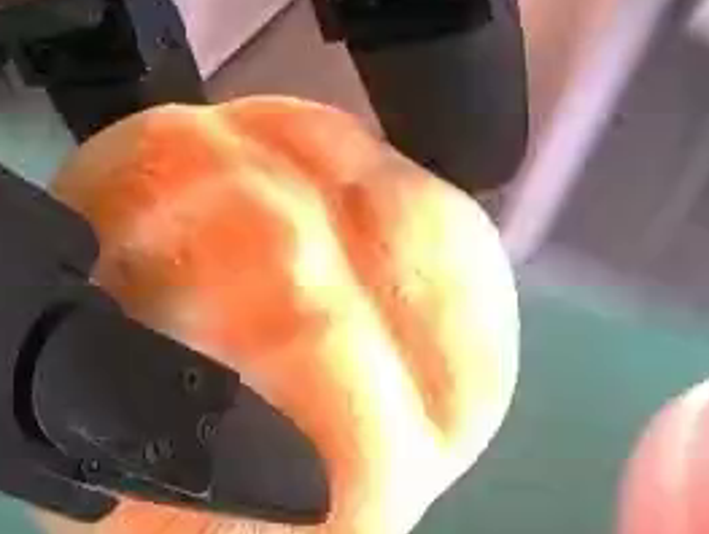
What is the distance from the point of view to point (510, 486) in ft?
1.22

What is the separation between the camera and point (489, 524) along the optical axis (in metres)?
0.35

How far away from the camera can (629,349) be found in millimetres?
452

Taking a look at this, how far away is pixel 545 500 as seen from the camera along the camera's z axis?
0.37m

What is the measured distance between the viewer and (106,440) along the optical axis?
9.6 cm

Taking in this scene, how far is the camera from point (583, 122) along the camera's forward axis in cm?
130.6

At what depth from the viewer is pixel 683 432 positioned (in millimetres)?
279

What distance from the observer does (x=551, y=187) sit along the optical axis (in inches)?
54.90
